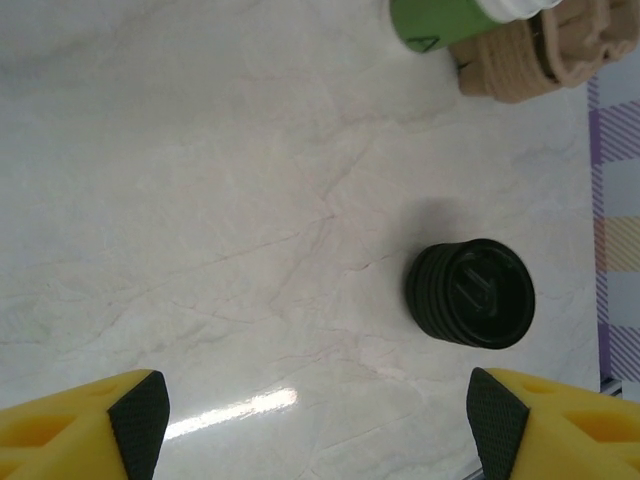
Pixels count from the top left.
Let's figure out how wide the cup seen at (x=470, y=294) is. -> Approx. 10.6 cm
